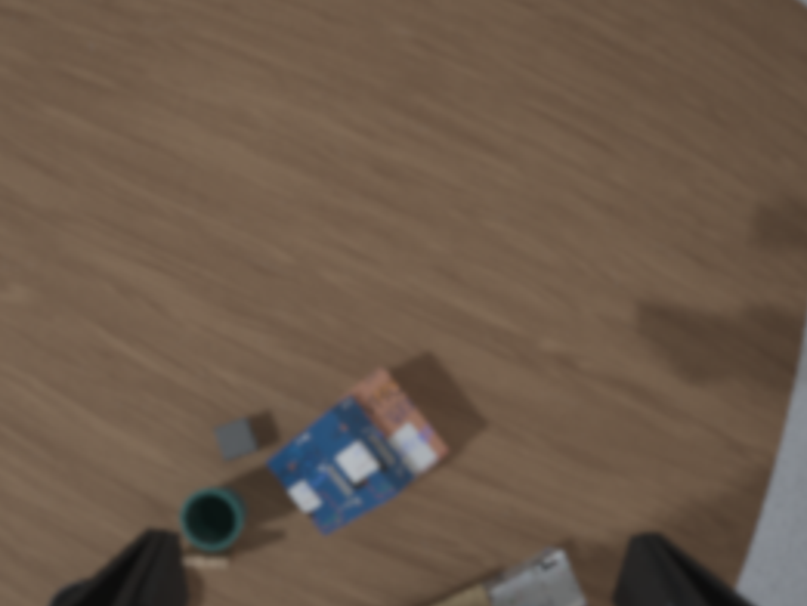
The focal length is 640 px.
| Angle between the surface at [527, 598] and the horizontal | 0 deg |
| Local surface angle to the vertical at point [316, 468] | 39 deg |
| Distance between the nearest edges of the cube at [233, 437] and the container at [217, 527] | 1.8 centimeters |
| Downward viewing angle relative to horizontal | 74 deg |
